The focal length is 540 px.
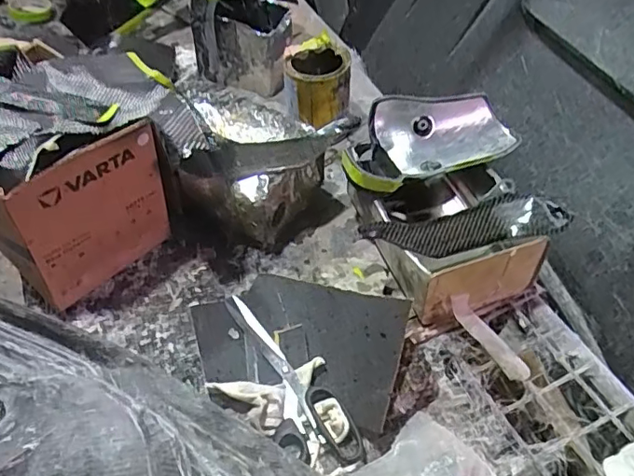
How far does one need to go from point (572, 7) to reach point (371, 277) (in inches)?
37.87

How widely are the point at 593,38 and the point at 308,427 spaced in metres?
1.094

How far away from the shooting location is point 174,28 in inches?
46.20

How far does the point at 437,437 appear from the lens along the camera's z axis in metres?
0.578

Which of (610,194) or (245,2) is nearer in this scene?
(245,2)

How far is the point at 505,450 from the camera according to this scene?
0.604 metres

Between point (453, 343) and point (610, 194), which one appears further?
point (610, 194)

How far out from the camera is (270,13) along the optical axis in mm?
956

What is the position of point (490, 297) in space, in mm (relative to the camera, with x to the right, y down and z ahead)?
(218, 75, 699)

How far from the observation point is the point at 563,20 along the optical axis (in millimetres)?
1289

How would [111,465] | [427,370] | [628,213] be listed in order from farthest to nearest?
1. [628,213]
2. [427,370]
3. [111,465]

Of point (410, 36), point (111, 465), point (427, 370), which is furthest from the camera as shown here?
point (410, 36)

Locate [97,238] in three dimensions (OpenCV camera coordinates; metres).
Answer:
(-0.277, 0.001, 0.668)

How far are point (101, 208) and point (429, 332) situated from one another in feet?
1.422

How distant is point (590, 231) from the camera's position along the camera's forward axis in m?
1.305

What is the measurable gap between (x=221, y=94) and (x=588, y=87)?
0.923 m

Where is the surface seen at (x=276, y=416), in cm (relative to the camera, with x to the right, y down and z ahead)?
(-4.5, 19.5, 59.0)

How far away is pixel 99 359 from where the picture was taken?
1.804 ft

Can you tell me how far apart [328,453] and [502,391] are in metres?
0.228

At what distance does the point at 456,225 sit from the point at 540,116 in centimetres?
88.6

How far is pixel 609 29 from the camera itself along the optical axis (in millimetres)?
1198

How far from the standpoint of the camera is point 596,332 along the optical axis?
4.231 ft

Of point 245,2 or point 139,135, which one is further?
point 245,2
